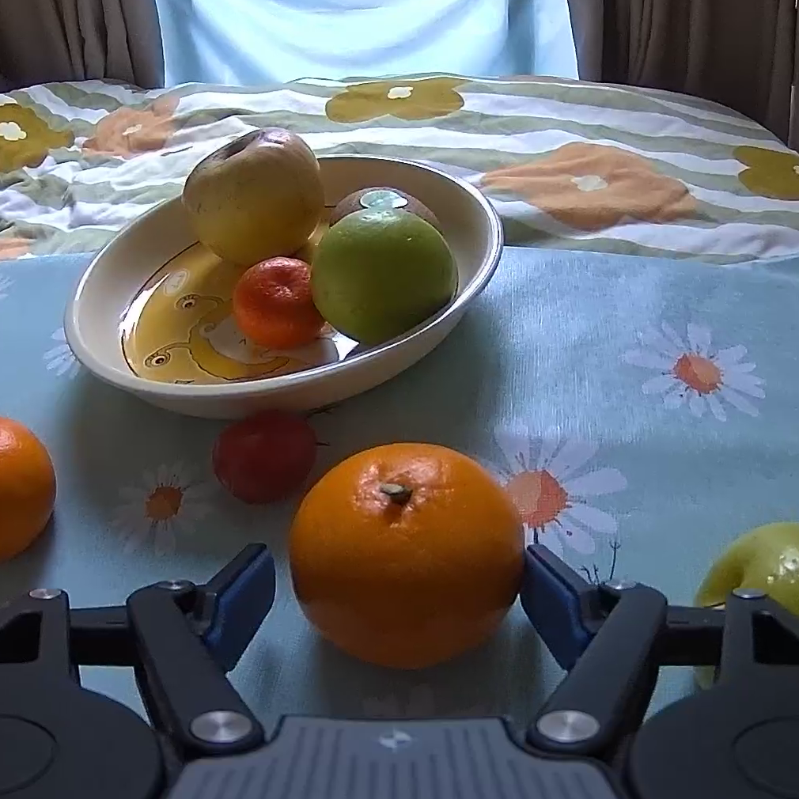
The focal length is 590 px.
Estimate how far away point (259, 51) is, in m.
1.376
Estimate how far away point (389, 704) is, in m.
0.148
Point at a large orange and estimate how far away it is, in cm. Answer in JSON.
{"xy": [404, 545], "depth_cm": 11.6}
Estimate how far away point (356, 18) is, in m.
1.290
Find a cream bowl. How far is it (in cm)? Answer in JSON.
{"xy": [100, 299], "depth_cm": 26.0}
